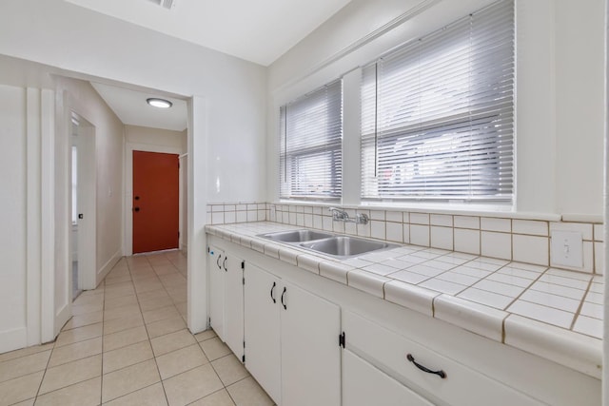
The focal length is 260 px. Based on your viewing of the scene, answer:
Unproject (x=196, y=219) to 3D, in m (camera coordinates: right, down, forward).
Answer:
(-0.94, 0.14, 2.22)

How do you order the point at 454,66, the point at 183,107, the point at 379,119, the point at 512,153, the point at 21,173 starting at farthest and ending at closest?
the point at 183,107 > the point at 21,173 > the point at 379,119 > the point at 454,66 > the point at 512,153

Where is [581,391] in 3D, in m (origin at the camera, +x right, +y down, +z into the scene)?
(0.55, 0.37, 0.51)

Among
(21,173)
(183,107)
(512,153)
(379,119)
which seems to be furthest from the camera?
(183,107)

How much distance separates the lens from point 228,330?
6.26 feet

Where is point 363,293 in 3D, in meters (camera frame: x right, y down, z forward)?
(0.21, 0.33, 0.92)

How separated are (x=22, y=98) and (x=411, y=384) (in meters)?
3.13

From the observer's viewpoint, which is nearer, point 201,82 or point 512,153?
point 512,153

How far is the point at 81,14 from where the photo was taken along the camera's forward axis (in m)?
1.77

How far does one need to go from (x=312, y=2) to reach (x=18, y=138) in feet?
8.12

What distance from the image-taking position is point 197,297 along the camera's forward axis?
2.23 metres

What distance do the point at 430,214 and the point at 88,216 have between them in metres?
3.79

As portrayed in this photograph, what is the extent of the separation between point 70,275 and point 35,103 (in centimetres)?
156

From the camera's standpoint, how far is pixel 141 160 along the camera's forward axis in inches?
197

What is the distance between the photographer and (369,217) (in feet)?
5.52

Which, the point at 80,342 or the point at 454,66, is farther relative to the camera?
the point at 80,342

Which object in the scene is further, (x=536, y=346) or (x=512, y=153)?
(x=512, y=153)

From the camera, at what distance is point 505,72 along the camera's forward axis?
1.13 meters

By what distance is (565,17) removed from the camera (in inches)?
37.2

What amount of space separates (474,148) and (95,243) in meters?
4.05

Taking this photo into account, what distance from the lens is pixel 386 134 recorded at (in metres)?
1.62

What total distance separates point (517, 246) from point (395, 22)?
1.35 metres

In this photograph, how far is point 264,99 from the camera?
2.70 meters
